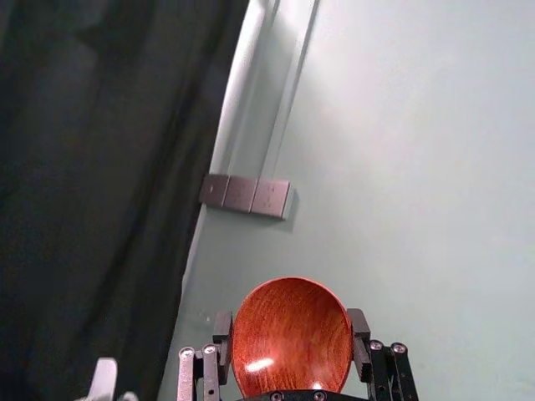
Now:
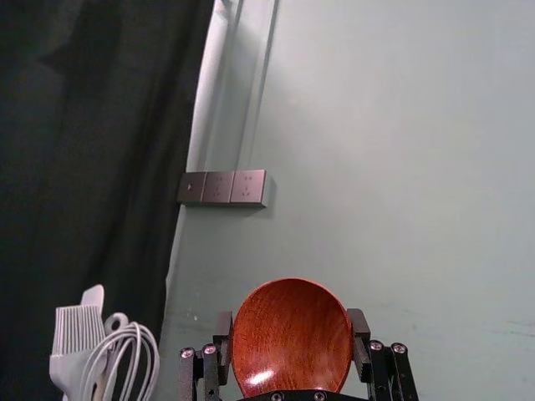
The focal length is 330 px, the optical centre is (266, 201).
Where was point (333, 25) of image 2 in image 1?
[377, 29]
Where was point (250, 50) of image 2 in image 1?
[285, 47]
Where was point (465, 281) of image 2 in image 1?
[483, 330]
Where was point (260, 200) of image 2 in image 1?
[281, 214]
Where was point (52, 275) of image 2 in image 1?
[75, 270]
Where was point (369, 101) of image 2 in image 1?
[407, 121]
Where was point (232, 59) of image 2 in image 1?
[266, 55]
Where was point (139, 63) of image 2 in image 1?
[169, 58]
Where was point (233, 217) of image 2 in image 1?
[253, 225]
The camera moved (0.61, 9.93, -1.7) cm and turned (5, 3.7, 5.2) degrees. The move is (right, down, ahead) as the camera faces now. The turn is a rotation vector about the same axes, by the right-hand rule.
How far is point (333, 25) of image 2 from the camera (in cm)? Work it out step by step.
In image 1: (377, 29)
Lens distortion: small
With the camera's turn undone = (377, 29) rotated by (-5, -3.7, -5.2) degrees = (336, 59)
Disparity in y = 59 - 25 = 34 px
Pixels from centre = 59 - 201 = -142 px
Depth = (focal length · move down - pixels from centre · move ahead) / disparity = (330 · 9.93 - (-142) · (-1.7)) / 34 = (3276.9 - 241.4) / 34 = 3035.5 / 34 = 89.3 cm
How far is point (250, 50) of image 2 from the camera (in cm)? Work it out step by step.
In image 1: (285, 47)
Lens distortion: small
With the camera's turn undone = (285, 47) rotated by (-5, -3.7, -5.2) degrees = (251, 81)
Disparity in y = 81 - 50 = 31 px
Pixels from centre = 81 - 201 = -120 px
Depth = (focal length · move down - pixels from centre · move ahead) / disparity = (330 · 9.93 - (-120) · (-1.7)) / 31 = (3276.9 - 204) / 31 = 3072.9 / 31 = 99.1 cm
